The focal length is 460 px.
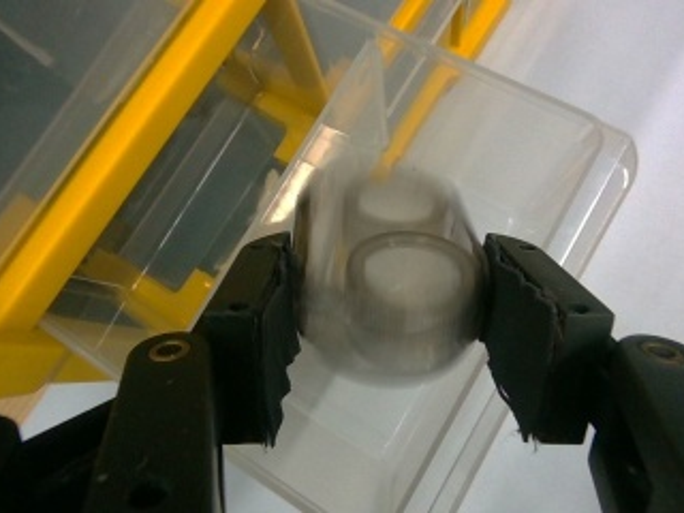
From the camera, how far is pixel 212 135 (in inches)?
8.41

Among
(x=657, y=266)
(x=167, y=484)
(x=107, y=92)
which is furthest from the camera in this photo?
(x=657, y=266)

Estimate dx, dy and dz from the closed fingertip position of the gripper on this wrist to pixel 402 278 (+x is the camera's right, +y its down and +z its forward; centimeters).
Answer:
(0.1, -0.2, -2.4)

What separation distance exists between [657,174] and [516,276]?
27.5 centimetres

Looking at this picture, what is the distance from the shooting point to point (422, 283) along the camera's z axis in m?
0.088

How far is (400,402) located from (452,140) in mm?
177

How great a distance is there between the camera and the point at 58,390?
32.2 cm

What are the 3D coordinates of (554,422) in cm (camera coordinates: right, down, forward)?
(3.5, 2.8, 7.7)

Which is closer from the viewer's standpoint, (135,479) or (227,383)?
(135,479)

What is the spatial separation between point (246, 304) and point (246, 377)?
0.012 metres

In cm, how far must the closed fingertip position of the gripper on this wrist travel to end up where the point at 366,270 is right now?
2.5

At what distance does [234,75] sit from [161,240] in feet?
0.275

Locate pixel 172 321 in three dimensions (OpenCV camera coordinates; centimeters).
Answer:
(-7.2, 2.8, 19.7)

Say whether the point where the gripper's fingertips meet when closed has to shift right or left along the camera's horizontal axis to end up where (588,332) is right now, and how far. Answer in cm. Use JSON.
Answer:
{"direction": "right", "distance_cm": 2.8}

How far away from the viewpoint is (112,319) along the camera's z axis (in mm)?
158

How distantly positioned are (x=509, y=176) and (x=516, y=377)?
0.814 feet

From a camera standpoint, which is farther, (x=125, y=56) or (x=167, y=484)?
(x=125, y=56)

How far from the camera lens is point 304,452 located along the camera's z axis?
288 millimetres

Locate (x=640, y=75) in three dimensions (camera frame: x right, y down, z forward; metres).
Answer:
(0.202, -0.122, 0.311)

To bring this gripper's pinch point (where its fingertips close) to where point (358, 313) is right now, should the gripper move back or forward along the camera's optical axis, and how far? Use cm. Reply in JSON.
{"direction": "back", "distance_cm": 2.4}

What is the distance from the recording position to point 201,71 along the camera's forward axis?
0.388ft

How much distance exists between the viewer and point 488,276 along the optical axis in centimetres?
9.8

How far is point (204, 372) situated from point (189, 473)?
0.059 feet

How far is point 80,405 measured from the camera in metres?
0.317

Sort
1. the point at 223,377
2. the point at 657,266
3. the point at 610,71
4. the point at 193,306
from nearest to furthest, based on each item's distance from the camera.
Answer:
1. the point at 223,377
2. the point at 193,306
3. the point at 657,266
4. the point at 610,71

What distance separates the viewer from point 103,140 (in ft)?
0.366
